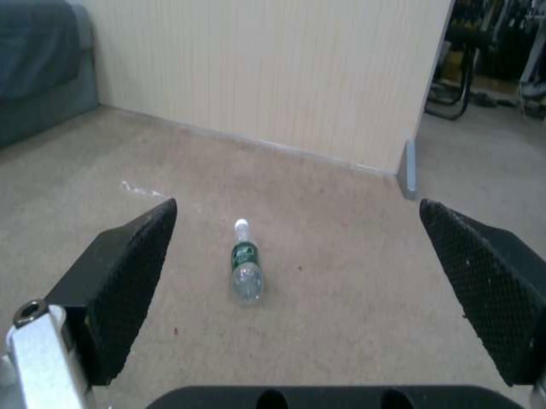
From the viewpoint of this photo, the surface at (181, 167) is 88.7 centimeters away.
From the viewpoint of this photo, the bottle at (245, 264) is 49.8 centimeters away.
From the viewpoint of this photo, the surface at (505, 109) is 257.3 centimeters away.
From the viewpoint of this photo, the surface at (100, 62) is 113.7 centimeters away.
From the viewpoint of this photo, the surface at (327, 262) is 63.9 centimeters away.
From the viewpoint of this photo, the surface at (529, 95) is 246.6 centimeters away.
